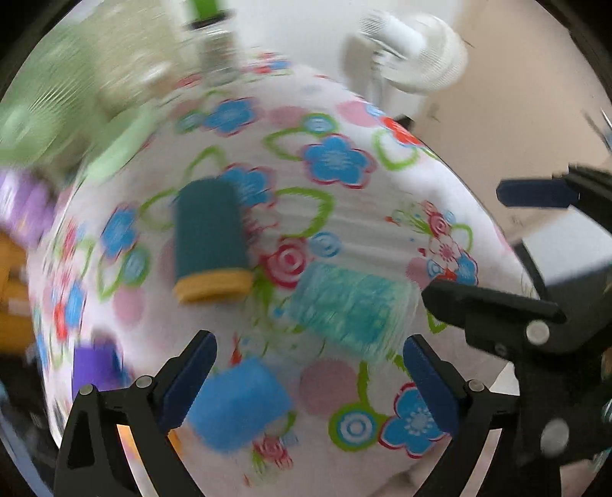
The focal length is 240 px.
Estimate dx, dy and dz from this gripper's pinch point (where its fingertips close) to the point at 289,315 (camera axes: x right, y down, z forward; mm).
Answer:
(-17, 10, 79)

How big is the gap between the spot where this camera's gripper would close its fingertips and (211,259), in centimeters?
9.0

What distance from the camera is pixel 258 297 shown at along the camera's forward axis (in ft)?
0.70

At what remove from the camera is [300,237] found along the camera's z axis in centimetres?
22.7

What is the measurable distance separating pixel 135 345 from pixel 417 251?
323 millimetres

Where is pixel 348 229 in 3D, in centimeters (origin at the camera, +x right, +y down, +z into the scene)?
(4.0, -3.6, 22.9)

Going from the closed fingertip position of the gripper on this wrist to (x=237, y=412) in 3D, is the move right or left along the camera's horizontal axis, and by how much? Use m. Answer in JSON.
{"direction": "left", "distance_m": 0.049}

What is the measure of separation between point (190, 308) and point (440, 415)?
220 mm

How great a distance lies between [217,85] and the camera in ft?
0.97

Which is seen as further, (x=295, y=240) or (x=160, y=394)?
(x=295, y=240)

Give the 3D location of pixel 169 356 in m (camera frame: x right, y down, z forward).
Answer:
(-0.142, 0.093, 0.197)

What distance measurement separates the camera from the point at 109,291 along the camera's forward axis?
0.697ft

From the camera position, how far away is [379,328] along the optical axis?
0.14 meters

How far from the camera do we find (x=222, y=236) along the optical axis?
177mm

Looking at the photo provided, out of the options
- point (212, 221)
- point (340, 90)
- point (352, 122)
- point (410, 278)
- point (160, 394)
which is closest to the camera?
point (160, 394)

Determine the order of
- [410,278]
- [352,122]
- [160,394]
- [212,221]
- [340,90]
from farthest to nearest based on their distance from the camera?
[340,90]
[352,122]
[410,278]
[212,221]
[160,394]

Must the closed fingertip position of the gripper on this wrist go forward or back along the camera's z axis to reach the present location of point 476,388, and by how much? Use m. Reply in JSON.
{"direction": "back", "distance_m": 0.070}

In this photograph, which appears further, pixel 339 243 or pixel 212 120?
pixel 212 120

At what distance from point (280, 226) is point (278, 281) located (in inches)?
2.16

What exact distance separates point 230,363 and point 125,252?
18.7 cm

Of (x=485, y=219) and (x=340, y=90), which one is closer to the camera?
(x=485, y=219)

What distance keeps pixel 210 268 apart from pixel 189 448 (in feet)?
0.66

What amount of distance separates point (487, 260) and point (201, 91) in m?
0.51

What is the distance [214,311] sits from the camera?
0.21m

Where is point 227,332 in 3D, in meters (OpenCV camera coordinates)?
(-0.076, 0.062, 0.205)

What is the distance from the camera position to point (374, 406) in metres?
0.19

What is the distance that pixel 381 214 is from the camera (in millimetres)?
233
